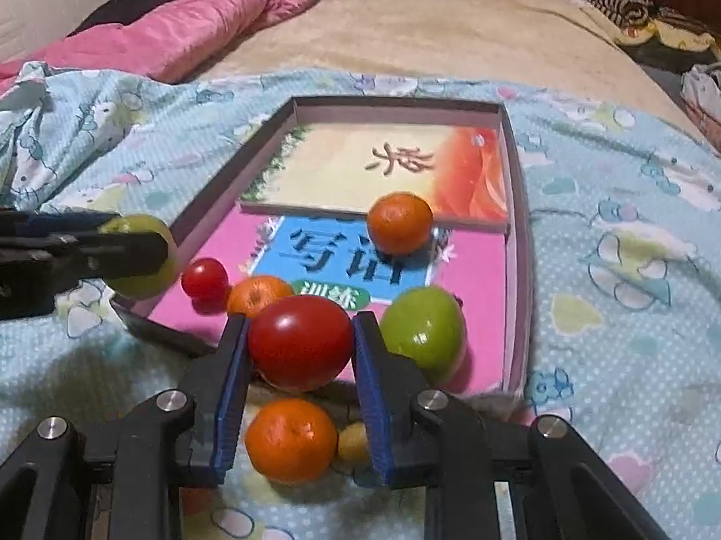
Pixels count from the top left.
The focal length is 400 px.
Does the glossy red tomato near [299, 342] fail to be farther from the camera than the green round fruit near [423, 324]?

Yes

Suppose the frame gets spun around a half turn. Would the green round fruit near [423, 324] then be to the right or left of the glossy red tomato near [299, 342]?

Left

Which side of the green round fruit near [423, 324] is the midpoint between the green round fruit near [423, 324] and the glossy red tomato near [299, 342], left or right?

Left

In a camera coordinate system whose z axis points into the scene, would the green round fruit near [423, 324] sit at a lower z than the glossy red tomato near [299, 342]?

No

